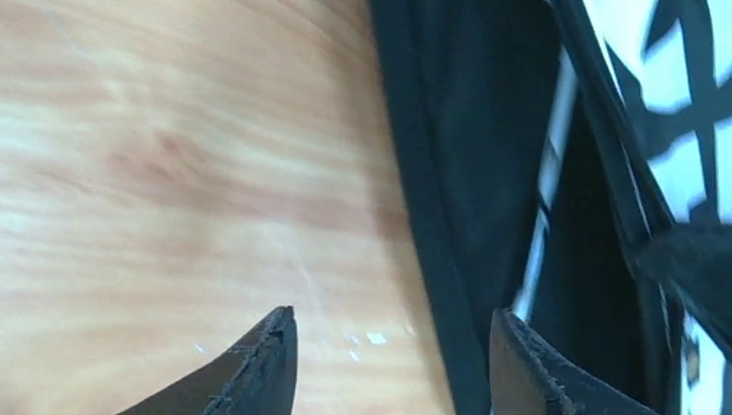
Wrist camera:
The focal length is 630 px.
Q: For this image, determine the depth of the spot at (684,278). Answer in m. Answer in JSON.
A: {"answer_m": 0.181}
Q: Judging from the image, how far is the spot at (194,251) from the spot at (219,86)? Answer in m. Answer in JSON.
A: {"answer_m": 0.067}
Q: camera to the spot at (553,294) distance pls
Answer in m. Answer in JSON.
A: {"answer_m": 0.308}
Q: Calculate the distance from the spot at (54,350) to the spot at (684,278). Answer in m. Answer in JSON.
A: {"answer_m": 0.227}
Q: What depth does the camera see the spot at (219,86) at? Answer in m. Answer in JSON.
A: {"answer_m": 0.259}
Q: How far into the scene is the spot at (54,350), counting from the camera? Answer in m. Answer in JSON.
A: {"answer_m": 0.246}
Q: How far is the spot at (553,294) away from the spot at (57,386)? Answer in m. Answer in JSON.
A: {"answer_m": 0.224}
